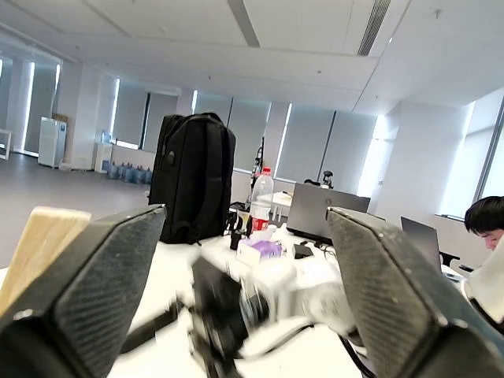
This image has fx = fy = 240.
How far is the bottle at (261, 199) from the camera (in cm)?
93.6
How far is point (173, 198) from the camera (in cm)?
72.5
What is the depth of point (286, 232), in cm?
126.2
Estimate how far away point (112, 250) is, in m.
0.064
